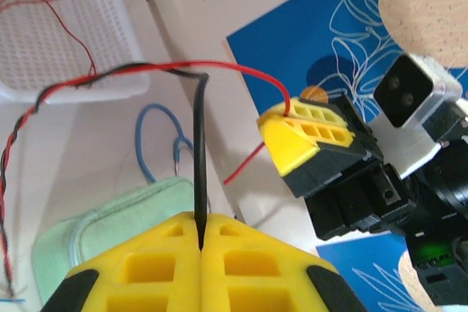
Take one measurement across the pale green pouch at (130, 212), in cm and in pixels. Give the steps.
Physical size ~ 24.2 cm
Opposite edges: (35, 272), (184, 180)
Size in the image = sqrt((184 - 35)**2 + (272 - 180)**2) = 175 px
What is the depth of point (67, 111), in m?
0.531
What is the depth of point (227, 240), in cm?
7.5
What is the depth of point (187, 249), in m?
0.071
